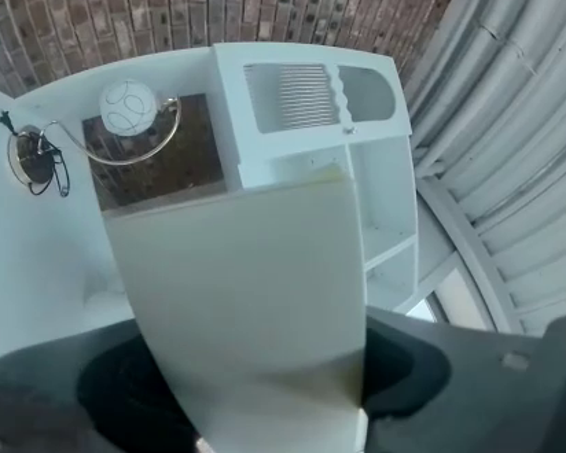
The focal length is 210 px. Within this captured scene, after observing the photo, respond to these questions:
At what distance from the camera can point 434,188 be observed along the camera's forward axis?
1374 mm

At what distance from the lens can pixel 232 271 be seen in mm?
62

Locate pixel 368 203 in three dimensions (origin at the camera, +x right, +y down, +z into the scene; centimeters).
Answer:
(38.6, -9.5, 90.3)

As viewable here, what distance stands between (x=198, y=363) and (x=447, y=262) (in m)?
1.663

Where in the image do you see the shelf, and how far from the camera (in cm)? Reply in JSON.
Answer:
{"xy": [381, 201], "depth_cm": 84.3}

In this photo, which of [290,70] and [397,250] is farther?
[397,250]

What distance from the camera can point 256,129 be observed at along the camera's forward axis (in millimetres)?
410

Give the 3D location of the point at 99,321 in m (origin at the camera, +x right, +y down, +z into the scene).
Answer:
(-0.462, 0.267, 0.403)

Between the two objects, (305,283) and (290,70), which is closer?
(305,283)

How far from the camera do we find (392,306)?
31.68 inches

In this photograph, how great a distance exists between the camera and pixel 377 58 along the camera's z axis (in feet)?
1.734

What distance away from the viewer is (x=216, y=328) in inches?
2.58

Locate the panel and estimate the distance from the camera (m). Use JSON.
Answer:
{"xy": [243, 298], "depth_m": 0.065}

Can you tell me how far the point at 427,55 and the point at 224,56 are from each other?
1.245 m

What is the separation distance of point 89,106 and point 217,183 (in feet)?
2.597

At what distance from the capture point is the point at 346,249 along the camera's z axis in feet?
0.218

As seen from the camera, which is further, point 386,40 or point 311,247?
point 386,40

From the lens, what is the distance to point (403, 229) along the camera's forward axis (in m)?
0.794

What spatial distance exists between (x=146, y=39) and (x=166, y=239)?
72.6 cm
